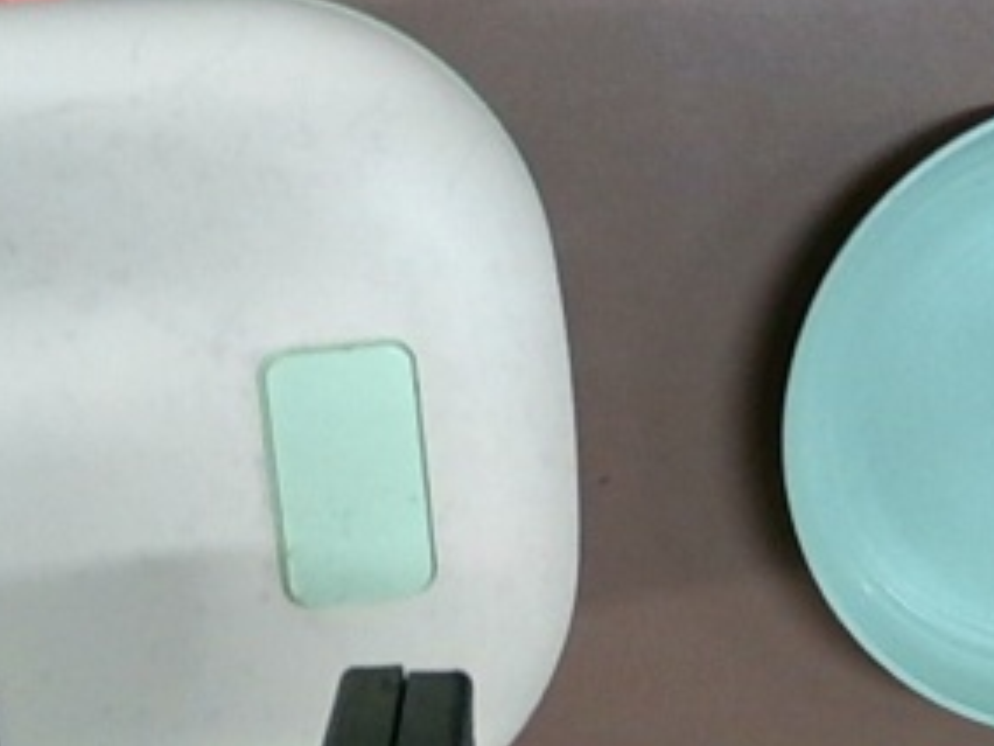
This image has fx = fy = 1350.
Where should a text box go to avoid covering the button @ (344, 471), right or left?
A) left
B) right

B

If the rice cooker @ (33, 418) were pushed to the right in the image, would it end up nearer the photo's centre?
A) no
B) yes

B

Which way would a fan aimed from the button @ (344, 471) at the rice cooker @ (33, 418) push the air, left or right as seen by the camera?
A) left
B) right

A

